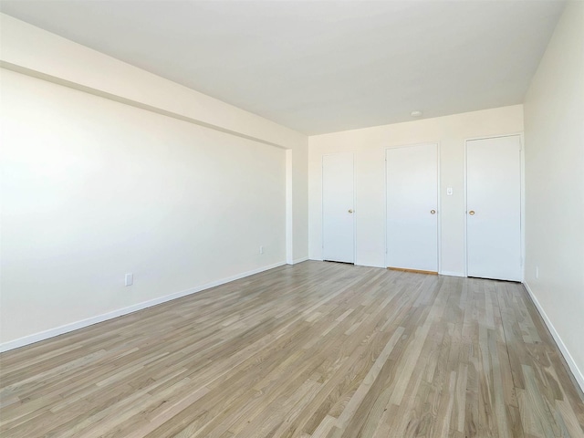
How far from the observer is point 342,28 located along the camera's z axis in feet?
7.32

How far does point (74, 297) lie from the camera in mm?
2604

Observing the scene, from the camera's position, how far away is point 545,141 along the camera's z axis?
2703mm

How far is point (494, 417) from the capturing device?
148 centimetres

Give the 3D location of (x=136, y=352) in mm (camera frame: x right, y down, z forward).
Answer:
(-1188, 1021, 2207)

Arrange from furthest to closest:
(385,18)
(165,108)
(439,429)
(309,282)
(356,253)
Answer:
1. (356,253)
2. (309,282)
3. (165,108)
4. (385,18)
5. (439,429)

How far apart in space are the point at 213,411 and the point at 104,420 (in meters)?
0.56

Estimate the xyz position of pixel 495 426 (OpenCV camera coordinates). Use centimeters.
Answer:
(100, 102, 142)

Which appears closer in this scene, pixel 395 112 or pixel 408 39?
pixel 408 39

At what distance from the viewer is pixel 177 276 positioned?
3.48 meters

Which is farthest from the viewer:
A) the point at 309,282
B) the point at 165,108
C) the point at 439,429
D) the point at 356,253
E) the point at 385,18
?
the point at 356,253

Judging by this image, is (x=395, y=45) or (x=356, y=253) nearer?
(x=395, y=45)

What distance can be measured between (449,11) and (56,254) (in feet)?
11.9

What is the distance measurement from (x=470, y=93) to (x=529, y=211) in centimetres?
162

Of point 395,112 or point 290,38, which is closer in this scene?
point 290,38

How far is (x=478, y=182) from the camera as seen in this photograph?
4227mm

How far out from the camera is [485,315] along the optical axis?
2.85m

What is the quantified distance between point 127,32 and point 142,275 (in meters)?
2.27

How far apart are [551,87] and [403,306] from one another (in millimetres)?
2380

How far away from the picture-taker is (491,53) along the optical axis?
259 centimetres

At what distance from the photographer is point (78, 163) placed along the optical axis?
2607mm

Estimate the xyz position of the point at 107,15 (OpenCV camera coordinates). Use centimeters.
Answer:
(-133, -147, 208)

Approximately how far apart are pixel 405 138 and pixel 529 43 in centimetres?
235
